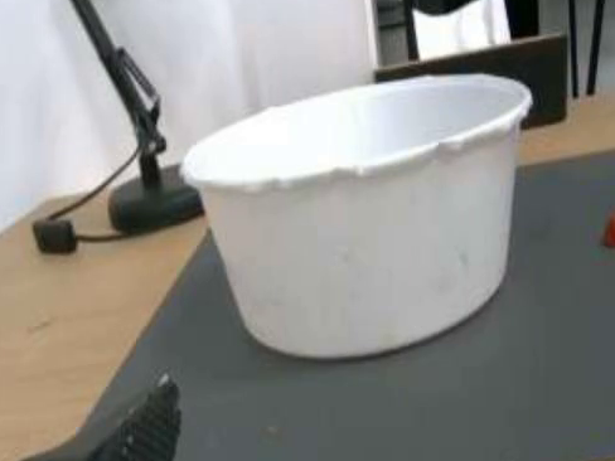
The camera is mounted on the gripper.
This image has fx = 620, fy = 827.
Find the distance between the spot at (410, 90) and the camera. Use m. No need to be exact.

0.53

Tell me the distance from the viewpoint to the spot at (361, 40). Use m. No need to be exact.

0.85

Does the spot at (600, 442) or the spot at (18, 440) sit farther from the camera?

spot at (18, 440)

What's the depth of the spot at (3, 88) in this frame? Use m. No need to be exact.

0.94

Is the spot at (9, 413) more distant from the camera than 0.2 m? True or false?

True.

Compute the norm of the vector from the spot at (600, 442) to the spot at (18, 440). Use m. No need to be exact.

0.32

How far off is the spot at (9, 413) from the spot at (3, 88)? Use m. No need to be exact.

0.63

